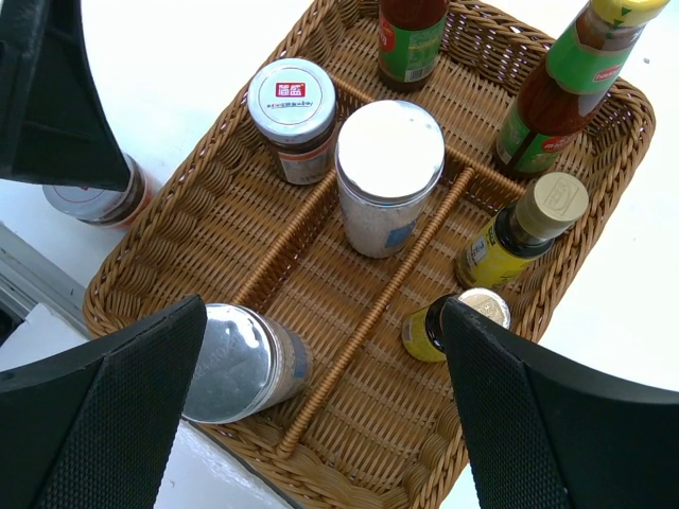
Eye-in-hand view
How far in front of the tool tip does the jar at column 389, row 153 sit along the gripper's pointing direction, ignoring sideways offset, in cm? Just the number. 10.1
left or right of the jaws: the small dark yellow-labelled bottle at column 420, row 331 right
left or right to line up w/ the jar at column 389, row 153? right
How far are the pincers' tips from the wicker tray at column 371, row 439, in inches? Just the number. 8.7
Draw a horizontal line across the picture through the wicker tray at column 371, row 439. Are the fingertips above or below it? Above
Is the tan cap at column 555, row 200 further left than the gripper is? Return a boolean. False
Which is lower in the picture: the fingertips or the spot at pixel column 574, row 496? The spot at pixel column 574, row 496
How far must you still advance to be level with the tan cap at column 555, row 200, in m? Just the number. 0.074
